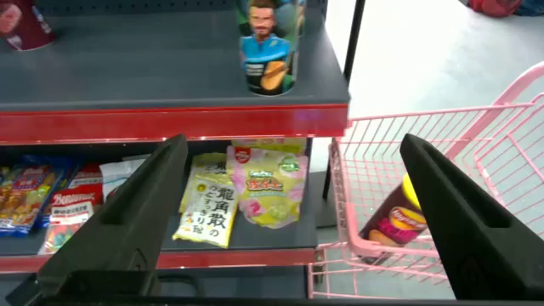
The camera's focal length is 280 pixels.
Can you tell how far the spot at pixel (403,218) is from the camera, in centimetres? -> The depth is 39 centimetres.
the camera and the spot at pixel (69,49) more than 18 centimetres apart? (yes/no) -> yes
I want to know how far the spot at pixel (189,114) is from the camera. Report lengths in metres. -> Depth: 0.32 metres.
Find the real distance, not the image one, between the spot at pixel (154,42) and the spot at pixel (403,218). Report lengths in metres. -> I'd say 0.47 metres.
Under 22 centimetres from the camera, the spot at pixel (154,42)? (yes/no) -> no
